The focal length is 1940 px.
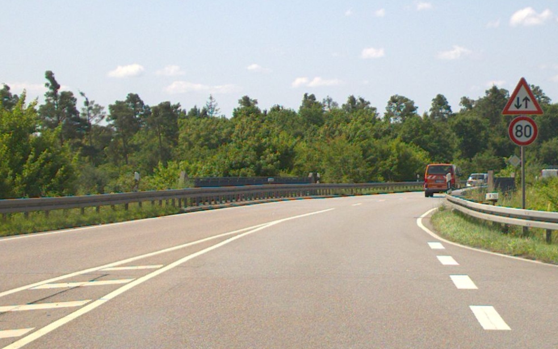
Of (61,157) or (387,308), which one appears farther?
(61,157)

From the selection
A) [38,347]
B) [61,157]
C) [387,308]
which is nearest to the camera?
[38,347]

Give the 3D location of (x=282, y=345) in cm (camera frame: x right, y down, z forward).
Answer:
(3, 141, 1617)

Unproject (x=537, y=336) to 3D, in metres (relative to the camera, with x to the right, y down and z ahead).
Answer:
(2.31, 1.43, 17.23)

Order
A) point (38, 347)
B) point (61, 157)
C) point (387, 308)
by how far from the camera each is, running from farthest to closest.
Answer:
1. point (61, 157)
2. point (387, 308)
3. point (38, 347)

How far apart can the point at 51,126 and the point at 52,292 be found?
159ft

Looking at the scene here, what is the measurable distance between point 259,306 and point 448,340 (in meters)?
4.28

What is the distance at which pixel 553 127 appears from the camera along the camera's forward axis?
38.0 m

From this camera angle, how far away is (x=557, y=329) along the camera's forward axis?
18040 millimetres

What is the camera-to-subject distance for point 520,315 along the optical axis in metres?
19.4

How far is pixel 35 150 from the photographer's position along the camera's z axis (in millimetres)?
69152

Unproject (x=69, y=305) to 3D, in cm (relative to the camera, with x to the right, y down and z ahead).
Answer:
(-220, 136, 2051)

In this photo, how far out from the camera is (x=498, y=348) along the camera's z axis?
630 inches

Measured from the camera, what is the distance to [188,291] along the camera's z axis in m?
22.7

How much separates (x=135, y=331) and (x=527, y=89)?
21426mm

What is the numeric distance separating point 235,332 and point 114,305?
3.46 m

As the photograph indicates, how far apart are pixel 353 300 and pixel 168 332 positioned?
4.47 m

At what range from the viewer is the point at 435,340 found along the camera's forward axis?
1667cm

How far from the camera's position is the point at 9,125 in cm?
7006

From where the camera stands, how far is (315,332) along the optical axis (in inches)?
686

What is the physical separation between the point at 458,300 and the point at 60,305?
4377 mm
